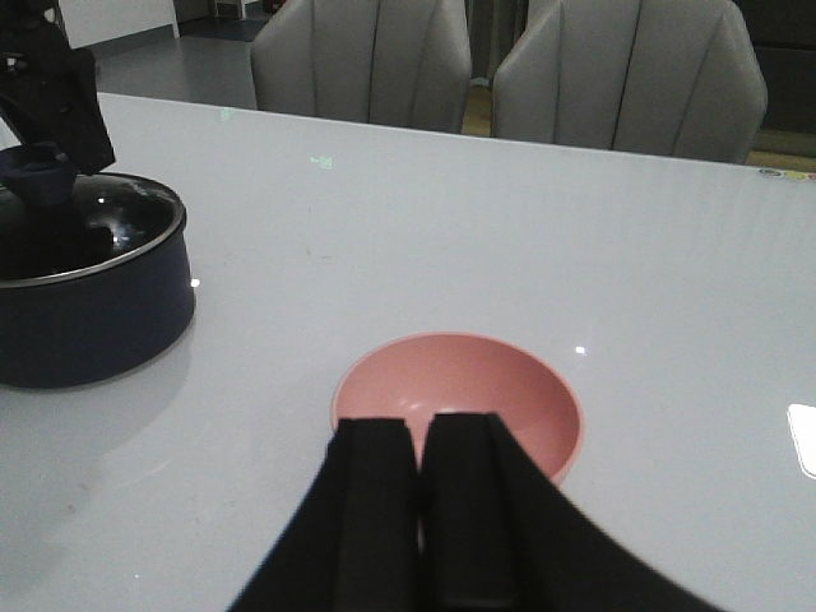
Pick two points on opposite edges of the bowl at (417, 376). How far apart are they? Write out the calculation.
True span ≈ 13.2 cm
Edges: (344, 377), (581, 420)
Span in the image = √((581 - 344)² + (420 - 377)²) = 241 px
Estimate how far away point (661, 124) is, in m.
1.175
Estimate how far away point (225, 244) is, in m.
0.608
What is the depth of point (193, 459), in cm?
38.0
